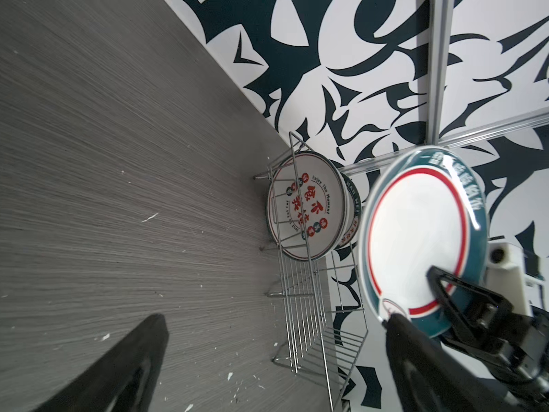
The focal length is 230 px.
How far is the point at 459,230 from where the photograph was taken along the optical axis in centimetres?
28.6

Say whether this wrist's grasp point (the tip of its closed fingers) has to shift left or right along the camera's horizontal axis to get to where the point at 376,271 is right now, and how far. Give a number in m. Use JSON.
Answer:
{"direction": "right", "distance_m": 0.110}

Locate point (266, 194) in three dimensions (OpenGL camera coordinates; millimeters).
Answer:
(-18, 26, -540)

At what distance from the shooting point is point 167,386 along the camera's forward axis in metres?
0.259

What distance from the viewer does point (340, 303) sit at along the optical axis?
0.831 m

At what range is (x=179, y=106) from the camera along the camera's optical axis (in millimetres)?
348

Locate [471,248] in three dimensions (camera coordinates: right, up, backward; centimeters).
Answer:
(24.5, -4.9, -28.9)

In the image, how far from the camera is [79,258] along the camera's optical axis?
209 millimetres

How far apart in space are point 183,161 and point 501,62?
737 millimetres

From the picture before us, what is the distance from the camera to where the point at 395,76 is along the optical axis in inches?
22.24

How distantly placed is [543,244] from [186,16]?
39.35 inches

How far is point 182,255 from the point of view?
0.305m

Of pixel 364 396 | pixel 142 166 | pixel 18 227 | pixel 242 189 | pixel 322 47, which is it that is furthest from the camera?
pixel 364 396

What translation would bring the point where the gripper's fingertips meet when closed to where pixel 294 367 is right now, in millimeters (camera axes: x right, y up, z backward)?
(44, -269, -398)

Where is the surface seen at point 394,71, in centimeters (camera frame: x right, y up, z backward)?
(29.2, 30.6, -54.9)

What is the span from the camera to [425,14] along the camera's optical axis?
0.435 m

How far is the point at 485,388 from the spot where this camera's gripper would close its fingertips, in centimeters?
6.5

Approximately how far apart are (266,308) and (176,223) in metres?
0.249

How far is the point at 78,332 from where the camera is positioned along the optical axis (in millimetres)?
200

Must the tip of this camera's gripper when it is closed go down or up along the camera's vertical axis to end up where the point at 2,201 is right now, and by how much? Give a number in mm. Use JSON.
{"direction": "up", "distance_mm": 51}

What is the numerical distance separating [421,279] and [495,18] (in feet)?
1.728

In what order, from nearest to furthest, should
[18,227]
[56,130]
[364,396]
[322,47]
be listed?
[18,227]
[56,130]
[322,47]
[364,396]

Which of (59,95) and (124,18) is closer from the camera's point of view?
(59,95)

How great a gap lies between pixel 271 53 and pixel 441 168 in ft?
1.338

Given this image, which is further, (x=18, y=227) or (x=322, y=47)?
(x=322, y=47)

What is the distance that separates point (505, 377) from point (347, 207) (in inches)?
10.19

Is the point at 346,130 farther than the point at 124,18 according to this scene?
Yes
